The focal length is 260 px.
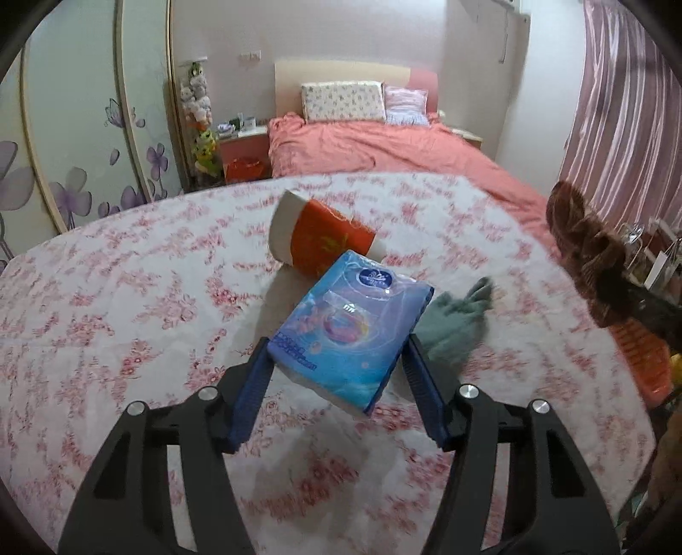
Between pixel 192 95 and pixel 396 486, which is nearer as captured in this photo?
pixel 396 486

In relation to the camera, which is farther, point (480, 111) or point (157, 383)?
point (480, 111)

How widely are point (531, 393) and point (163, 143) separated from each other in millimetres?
2194

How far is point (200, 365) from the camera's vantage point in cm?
16.5

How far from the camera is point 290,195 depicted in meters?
0.155

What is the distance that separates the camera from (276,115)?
1.769 meters

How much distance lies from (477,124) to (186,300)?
3.120 m

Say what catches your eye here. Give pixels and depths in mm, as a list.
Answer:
- green cloth (456, 316): 185 mm
- floral-covered table (128, 299): 200 mm
- orange-and-white cup (324, 243): 163 mm
- blue tissue pack (350, 325): 109 mm

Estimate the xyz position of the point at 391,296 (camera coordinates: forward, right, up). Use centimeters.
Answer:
(11.8, 2.4, -0.8)

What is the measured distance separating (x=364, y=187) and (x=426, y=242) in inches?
5.52

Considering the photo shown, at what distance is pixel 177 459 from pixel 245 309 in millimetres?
132

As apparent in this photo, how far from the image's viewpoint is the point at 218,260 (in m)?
0.245

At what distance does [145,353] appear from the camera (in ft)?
0.538

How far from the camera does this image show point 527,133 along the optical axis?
198.4 cm

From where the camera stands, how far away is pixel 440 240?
0.284m

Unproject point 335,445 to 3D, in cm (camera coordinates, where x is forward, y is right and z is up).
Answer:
(13.6, -0.3, -10.0)

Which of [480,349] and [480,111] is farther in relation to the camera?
[480,111]

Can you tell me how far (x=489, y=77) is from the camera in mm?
1812
